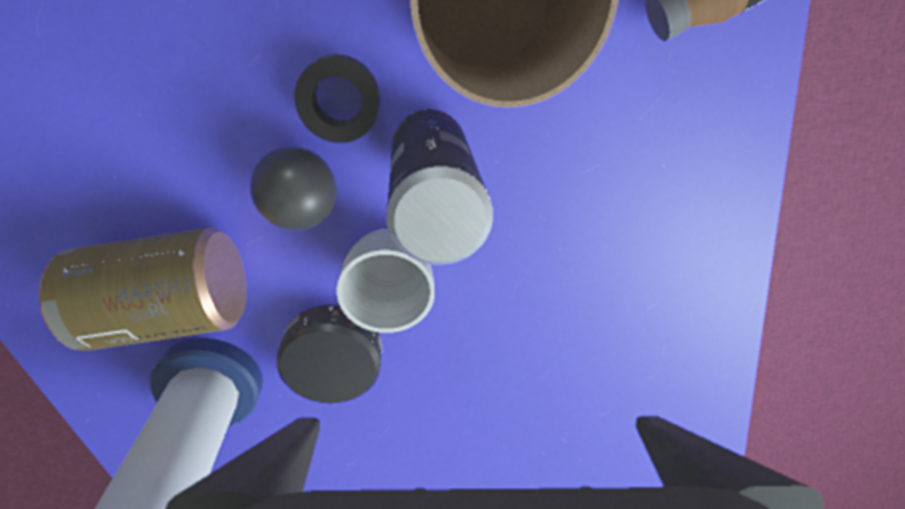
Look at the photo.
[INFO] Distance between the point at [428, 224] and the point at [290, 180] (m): 0.117
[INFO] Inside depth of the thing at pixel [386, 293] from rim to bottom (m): 0.055
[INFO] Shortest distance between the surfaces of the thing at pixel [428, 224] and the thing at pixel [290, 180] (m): 0.041
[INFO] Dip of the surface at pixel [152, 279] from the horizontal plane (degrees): 37
